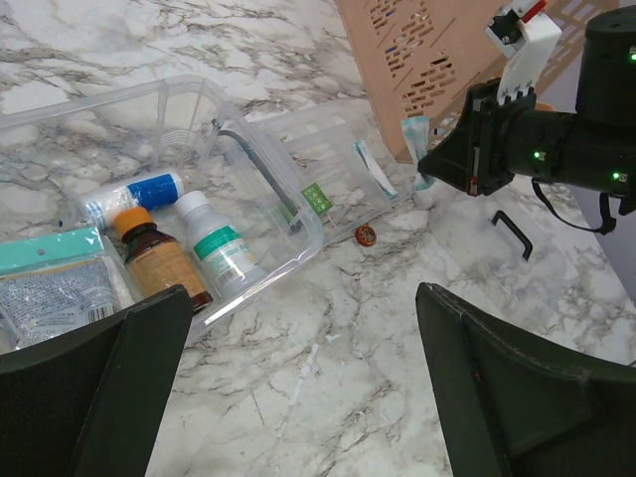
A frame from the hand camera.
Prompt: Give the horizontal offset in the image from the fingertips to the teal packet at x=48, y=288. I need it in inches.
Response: Left: 6.8 in.

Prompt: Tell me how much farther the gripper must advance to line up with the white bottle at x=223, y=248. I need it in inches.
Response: 4.9 in.

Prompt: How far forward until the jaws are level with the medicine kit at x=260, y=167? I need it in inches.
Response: 7.7 in.

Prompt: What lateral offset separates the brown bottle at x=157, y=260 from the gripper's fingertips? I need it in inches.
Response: Left: 4.6 in.

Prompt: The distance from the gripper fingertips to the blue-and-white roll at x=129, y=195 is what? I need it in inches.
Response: 9.3 in.

